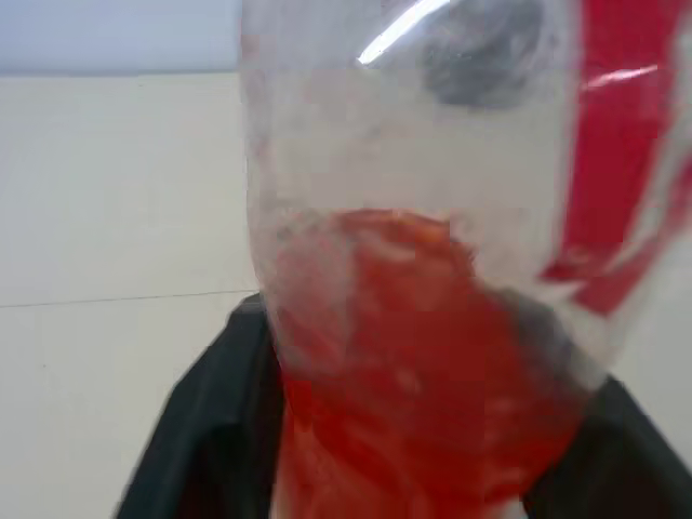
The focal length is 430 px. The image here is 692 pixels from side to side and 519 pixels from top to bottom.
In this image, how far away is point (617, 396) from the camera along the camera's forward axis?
0.072 m

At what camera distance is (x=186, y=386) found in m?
0.063
